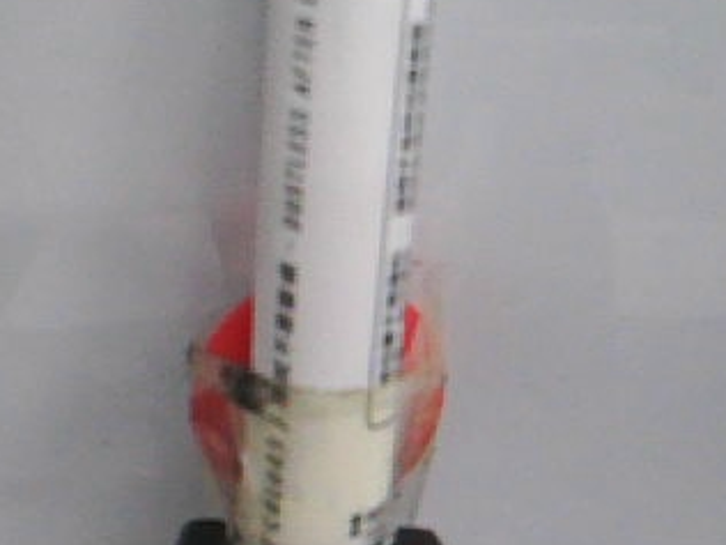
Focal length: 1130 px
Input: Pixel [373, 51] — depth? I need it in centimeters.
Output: Roughly 9 centimeters.
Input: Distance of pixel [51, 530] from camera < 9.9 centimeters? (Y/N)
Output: N
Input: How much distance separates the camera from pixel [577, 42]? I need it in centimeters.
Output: Close to 13 centimeters.
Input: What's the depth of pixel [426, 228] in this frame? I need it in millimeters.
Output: Its depth is about 135 millimeters.
